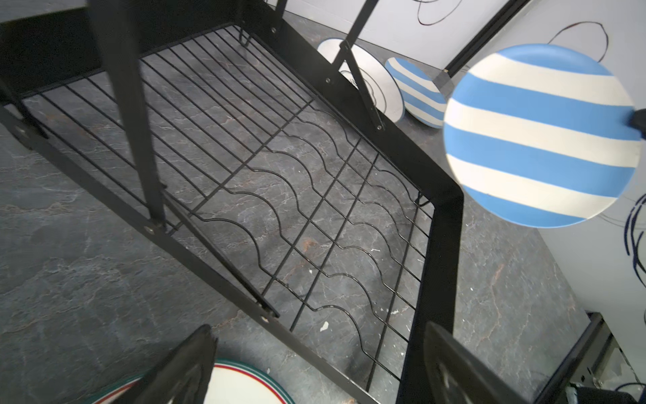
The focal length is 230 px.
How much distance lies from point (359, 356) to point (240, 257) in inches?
6.15

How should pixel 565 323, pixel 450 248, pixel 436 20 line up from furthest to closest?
pixel 436 20 → pixel 565 323 → pixel 450 248

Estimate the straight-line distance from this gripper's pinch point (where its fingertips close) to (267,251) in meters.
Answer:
0.149

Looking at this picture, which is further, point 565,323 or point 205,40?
point 565,323

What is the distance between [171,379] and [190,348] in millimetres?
11

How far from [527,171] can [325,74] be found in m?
0.267

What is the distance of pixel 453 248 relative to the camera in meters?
0.278

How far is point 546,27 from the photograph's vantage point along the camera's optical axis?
57.0cm

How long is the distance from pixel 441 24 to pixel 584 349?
764 millimetres

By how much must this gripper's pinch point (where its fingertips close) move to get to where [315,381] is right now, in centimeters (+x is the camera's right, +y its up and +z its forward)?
(-0.5, -10.5, 11.6)

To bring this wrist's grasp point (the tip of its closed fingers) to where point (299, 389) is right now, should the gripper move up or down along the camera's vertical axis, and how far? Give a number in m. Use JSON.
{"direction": "down", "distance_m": 0.106}

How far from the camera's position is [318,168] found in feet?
1.003

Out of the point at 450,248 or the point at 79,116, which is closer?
the point at 79,116

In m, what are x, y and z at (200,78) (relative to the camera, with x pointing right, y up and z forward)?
(-0.150, 0.147, 0.281)

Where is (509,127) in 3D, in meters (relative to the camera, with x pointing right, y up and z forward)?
(0.215, 0.082, 0.256)

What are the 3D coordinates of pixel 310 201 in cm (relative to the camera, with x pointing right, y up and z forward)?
(-1.2, 0.3, 27.7)

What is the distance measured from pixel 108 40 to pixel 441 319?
292 mm

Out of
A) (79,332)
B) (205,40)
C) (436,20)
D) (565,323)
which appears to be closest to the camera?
(79,332)

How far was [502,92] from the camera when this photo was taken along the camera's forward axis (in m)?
0.259

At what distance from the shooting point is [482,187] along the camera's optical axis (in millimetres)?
254

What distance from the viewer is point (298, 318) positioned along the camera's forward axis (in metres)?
0.222

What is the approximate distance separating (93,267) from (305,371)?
193 mm

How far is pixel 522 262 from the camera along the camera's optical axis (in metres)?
0.466

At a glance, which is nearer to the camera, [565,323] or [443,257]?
[443,257]

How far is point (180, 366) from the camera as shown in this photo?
7.0 cm

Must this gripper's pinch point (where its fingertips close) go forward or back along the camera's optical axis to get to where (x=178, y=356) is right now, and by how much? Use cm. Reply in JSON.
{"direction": "back", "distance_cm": 2.3}

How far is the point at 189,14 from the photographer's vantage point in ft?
0.834
